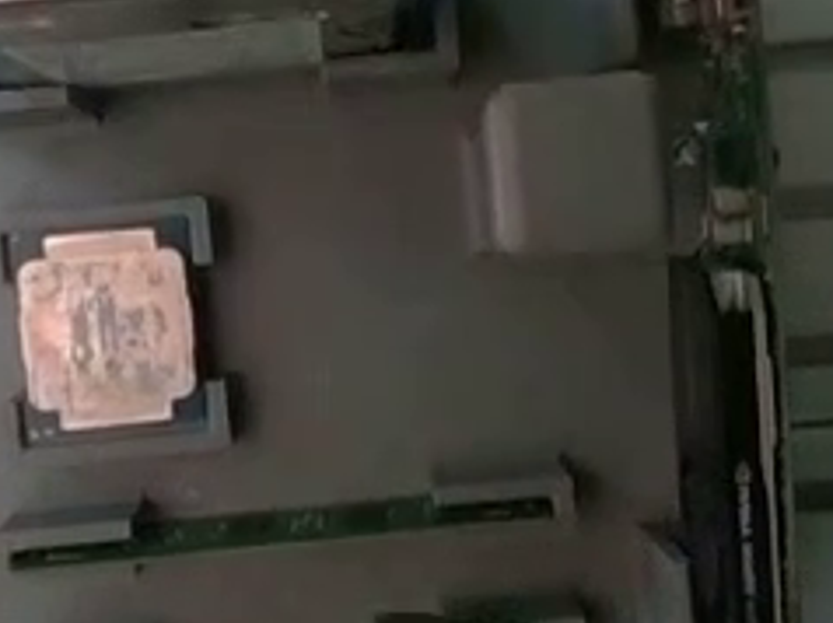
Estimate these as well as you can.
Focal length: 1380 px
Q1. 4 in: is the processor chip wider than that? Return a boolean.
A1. False

